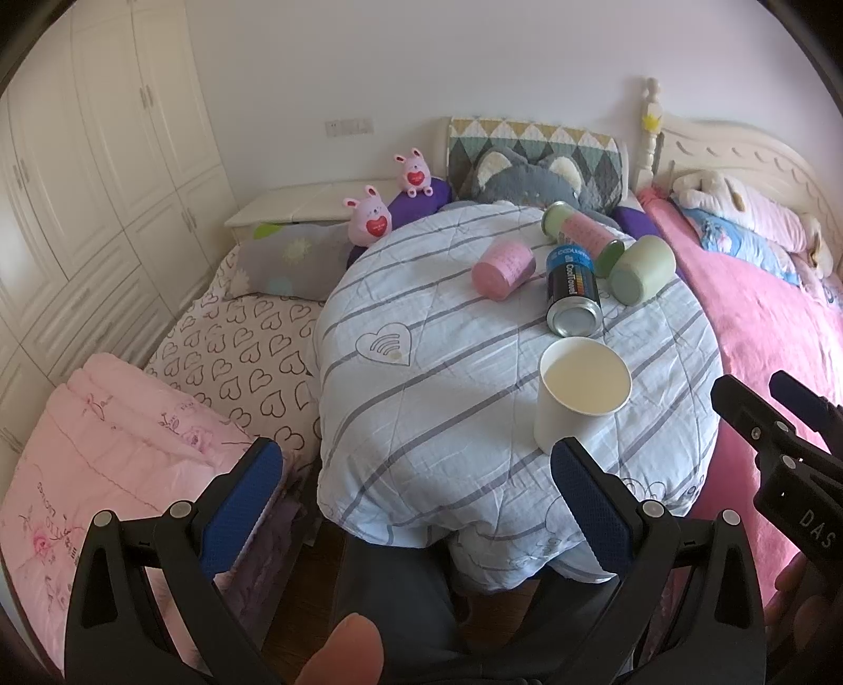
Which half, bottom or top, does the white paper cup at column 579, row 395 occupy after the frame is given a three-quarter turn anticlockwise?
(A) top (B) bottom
(B) bottom

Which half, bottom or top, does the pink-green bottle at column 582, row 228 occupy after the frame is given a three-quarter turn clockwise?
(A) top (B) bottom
(A) top

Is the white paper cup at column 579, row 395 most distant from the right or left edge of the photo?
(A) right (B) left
(B) left

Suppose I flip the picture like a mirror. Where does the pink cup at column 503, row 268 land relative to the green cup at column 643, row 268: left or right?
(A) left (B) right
(B) right

